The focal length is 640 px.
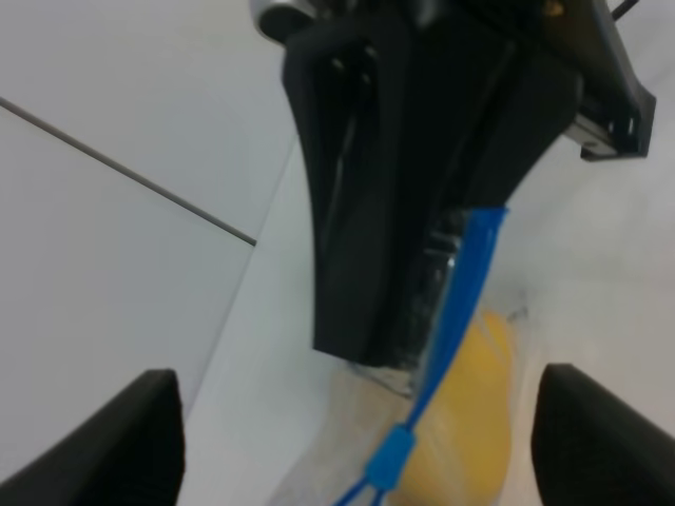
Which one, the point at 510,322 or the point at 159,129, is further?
the point at 159,129

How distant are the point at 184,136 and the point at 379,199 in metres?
0.529

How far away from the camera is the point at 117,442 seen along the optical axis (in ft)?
0.307

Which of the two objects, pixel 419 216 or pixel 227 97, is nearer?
pixel 419 216

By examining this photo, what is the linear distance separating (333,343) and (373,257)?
0.069 feet

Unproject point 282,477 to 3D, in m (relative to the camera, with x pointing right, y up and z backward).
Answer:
(-0.039, -0.140, -0.409)

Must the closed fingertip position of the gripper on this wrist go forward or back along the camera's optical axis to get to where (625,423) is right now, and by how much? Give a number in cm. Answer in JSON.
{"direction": "back", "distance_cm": 2.7}

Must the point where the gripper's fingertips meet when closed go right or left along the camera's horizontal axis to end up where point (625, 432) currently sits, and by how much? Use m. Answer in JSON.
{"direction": "right", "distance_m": 0.038}

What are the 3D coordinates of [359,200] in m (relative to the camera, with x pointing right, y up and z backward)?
(0.003, 0.012, -0.138)

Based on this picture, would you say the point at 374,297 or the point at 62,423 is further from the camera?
the point at 62,423

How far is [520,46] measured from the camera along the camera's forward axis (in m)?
0.124

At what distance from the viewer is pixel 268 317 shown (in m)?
0.534

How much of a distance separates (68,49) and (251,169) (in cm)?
19.8

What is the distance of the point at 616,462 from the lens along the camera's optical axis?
0.091 m

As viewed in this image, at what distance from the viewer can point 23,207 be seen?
1.744ft

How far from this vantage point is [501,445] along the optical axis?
0.301 metres

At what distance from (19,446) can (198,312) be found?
0.183 m

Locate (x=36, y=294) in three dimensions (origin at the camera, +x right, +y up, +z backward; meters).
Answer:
(-0.249, -0.031, -0.524)

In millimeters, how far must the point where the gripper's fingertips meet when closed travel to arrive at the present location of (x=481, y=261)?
37

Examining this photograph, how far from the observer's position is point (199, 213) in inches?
24.71

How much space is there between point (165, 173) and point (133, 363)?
0.179 m

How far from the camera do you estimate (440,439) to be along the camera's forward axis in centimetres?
30.9

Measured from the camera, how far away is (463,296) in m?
0.125

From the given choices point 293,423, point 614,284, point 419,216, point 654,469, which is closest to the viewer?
point 654,469

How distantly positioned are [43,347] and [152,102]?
9.60 inches

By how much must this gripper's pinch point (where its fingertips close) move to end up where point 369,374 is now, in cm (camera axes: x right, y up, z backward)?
(0.2, 0.5, -1.4)

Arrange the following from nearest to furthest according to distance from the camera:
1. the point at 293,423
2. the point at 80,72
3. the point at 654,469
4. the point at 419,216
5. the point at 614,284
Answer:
the point at 654,469
the point at 419,216
the point at 614,284
the point at 293,423
the point at 80,72
